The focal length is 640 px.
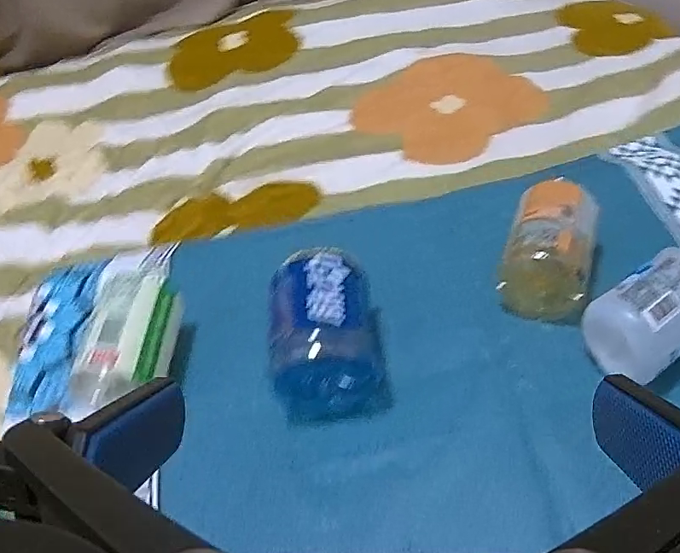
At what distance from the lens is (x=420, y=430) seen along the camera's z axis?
36.8 cm

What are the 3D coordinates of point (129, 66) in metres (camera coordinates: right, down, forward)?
(-0.421, -0.404, 1.158)

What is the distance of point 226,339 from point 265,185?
1.502ft

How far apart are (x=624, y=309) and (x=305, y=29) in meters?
0.958

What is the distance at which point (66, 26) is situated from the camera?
134.0 cm

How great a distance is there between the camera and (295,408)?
373mm

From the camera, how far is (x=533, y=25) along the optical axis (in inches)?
41.60

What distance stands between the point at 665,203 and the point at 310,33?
82.6cm

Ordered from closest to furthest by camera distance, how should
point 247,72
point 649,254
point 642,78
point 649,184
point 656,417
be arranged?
point 656,417 → point 649,254 → point 649,184 → point 642,78 → point 247,72

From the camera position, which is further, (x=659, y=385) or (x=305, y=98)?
(x=305, y=98)

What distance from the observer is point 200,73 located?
3.620 feet

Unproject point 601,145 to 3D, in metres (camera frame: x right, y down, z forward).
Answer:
(0.345, -0.171, 0.778)

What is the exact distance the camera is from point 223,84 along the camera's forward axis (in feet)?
3.497

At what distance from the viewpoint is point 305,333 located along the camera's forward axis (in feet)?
1.169

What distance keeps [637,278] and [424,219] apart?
0.625 feet

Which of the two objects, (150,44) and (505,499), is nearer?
(505,499)

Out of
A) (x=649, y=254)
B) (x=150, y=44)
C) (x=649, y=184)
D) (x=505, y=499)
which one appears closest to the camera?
(x=505, y=499)

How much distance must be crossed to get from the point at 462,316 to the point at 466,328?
0.038ft

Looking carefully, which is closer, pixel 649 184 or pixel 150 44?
pixel 649 184

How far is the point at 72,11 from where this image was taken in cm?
131.0

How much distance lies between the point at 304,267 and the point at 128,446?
0.278 metres

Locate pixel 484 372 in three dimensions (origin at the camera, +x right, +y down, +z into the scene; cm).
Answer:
(8.9, 6.1, 38.8)

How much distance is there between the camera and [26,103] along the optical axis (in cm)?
114.4
